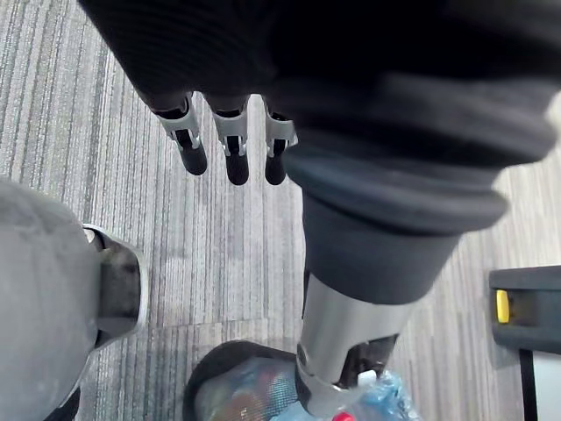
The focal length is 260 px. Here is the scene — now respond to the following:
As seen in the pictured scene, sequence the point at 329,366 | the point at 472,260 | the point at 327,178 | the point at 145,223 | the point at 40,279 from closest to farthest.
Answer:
the point at 327,178, the point at 329,366, the point at 40,279, the point at 145,223, the point at 472,260

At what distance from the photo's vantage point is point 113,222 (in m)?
0.362

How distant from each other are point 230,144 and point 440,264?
0.114 meters

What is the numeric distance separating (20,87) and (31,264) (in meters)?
0.356

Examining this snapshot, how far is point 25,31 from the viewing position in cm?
33.3

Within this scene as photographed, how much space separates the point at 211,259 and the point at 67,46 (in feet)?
1.164

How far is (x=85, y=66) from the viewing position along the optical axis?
366 mm

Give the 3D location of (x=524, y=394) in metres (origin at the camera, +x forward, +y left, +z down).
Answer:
(1.107, -1.009, 0.741)

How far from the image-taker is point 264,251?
485 mm

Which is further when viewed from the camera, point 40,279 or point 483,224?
point 40,279

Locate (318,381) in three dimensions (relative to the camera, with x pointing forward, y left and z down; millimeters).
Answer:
(100, -12, 61)

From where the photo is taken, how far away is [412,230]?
0.189 feet

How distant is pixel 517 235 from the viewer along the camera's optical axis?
4.161ft

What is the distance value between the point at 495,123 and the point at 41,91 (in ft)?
1.561

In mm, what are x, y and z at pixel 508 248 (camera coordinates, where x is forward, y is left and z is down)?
(1187, -995, 131)

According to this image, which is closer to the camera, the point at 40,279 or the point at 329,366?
the point at 329,366

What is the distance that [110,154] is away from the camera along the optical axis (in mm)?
370

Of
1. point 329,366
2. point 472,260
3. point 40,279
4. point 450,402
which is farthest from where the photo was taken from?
point 472,260

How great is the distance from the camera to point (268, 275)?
48.3 cm

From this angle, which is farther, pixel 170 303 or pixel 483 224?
pixel 170 303

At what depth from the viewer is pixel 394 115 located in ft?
0.157

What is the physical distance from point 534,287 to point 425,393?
67.3 cm

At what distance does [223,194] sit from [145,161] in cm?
12.6
